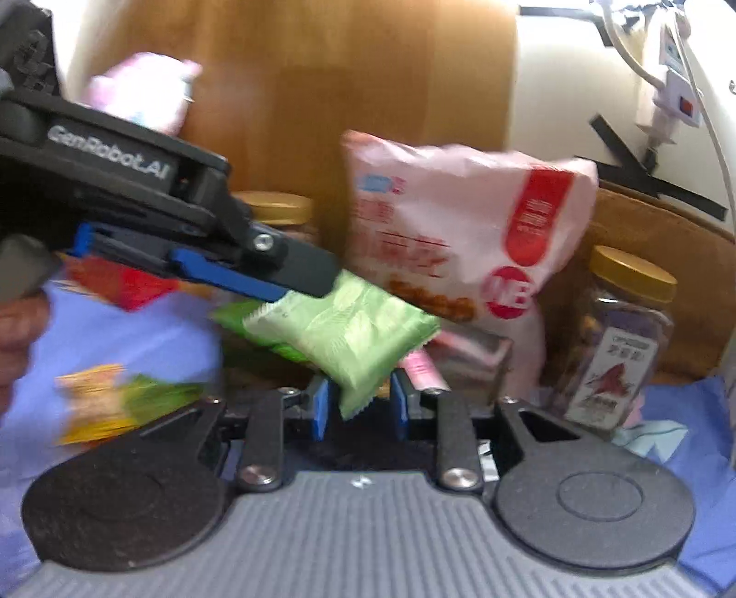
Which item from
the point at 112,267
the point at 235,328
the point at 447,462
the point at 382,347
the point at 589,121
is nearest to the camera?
the point at 447,462

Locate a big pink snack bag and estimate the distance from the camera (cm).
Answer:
(451, 221), 27.2 cm

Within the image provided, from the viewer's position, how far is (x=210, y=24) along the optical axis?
0.327 meters

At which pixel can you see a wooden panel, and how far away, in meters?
(345, 69), 0.307 meters

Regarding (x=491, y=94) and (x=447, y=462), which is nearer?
(x=447, y=462)

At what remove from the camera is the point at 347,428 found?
0.647 feet

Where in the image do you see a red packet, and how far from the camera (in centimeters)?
[120,281], 35.6 centimeters

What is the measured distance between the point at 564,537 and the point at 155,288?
1.564ft

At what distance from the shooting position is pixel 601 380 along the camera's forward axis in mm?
231

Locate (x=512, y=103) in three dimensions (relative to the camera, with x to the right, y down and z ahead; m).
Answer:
(0.151, -0.192, 0.277)

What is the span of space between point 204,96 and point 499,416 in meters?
0.488

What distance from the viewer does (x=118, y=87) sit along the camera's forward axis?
265 millimetres

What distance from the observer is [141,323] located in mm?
344

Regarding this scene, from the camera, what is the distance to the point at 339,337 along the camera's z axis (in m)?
0.151

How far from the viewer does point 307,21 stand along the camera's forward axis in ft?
0.962

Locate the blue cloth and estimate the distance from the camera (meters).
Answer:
[138, 331], 0.326 meters

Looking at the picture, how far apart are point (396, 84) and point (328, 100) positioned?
7.6 cm

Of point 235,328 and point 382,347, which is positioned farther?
point 235,328

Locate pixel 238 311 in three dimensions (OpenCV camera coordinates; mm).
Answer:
(-90, 11, 243)

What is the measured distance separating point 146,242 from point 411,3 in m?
0.339

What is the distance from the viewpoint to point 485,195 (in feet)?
0.861
